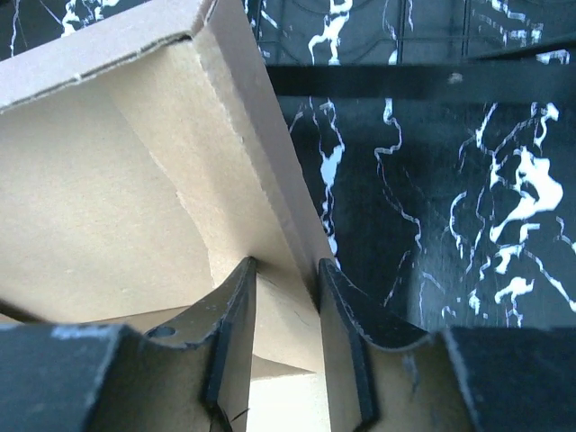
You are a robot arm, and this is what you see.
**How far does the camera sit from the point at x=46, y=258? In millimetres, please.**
221mm

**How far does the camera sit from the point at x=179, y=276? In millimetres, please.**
229mm

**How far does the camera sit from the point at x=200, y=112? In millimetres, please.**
110mm

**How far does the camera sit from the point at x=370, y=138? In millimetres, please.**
234mm

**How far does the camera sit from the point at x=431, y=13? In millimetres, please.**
228mm

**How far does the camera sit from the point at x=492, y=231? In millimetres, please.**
215mm

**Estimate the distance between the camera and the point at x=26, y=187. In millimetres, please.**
176mm

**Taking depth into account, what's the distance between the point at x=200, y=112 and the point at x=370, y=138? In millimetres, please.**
150mm

